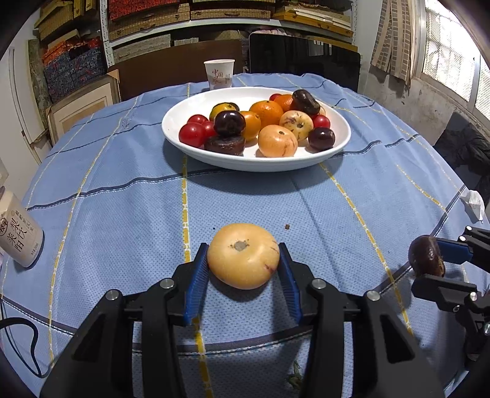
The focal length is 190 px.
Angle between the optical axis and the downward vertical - 41 deg
